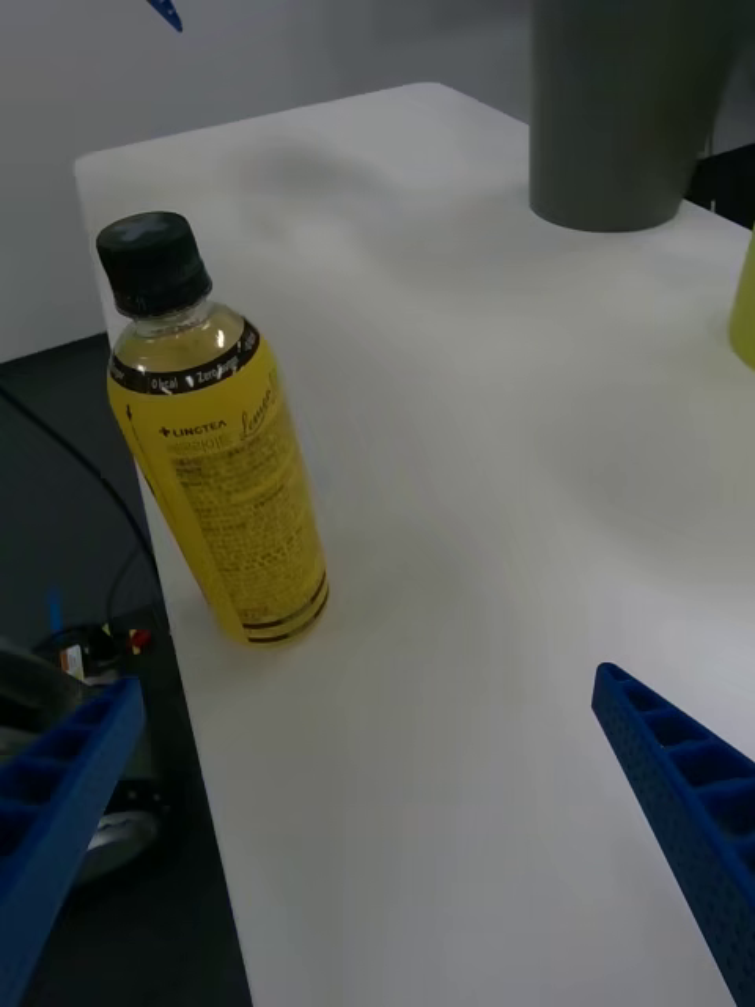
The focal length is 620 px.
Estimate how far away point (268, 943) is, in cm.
22.6
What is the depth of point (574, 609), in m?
0.321
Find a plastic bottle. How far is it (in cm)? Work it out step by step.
Location: (220, 474)
Edge pixels: (133, 453), (286, 402)
Span in pixels = sqrt((286 - 133)^2 + (453 - 402)^2) = 161 px
Real span ≈ 6.0 cm
Distance from the camera = focal length * real span / span in pixels = 620 * 6.0 / 161 = 23.1 cm
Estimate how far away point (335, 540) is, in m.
0.360
